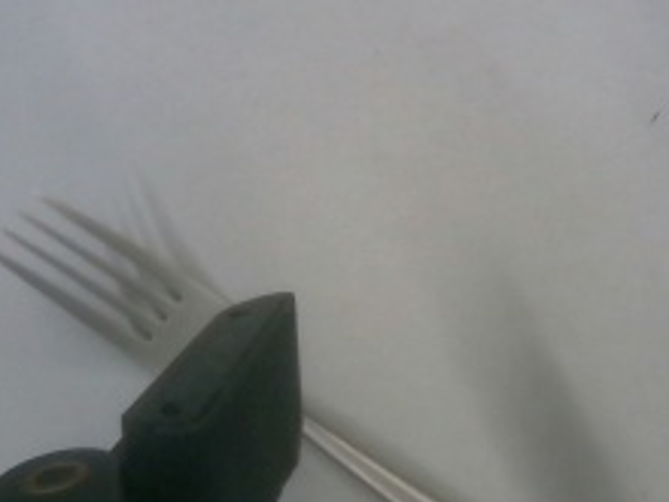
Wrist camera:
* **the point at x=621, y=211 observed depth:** 158 millimetres
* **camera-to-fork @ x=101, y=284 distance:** 181 millimetres
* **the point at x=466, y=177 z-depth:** 168 millimetres
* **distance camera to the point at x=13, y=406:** 177 millimetres
